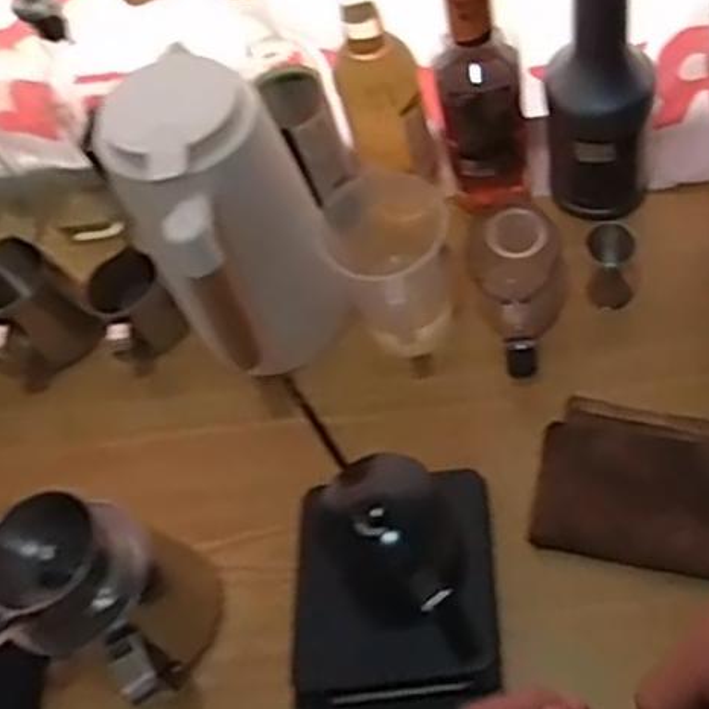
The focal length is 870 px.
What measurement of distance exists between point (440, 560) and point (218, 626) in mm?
172

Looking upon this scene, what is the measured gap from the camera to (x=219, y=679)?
631 mm

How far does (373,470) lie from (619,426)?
19.4cm

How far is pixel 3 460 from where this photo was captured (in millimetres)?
752

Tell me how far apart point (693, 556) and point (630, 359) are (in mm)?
163

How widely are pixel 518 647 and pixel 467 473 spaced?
4.46 inches

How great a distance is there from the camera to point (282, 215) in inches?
24.56

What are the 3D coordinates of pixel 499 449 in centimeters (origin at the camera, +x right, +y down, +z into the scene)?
(11.2, 6.8, 66.3)

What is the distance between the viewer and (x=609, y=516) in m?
0.605

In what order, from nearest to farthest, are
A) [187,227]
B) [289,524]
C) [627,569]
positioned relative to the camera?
[187,227] < [627,569] < [289,524]

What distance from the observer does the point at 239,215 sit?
58.9cm

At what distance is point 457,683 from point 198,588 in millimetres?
186

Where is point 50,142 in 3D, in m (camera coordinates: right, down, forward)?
(-0.250, -0.184, 0.766)

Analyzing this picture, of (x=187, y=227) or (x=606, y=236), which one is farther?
(x=606, y=236)

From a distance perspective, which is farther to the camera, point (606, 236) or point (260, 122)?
point (606, 236)

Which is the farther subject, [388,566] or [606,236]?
[606,236]

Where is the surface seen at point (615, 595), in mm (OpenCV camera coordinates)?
(173, 153, 582)

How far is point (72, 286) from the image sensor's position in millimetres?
746

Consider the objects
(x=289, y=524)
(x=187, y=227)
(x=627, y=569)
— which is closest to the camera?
(x=187, y=227)

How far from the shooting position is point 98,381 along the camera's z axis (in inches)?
29.98

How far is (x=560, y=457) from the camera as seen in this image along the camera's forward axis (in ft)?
2.070

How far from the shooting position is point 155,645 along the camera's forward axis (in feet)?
2.053

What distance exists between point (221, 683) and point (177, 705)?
2.8 centimetres
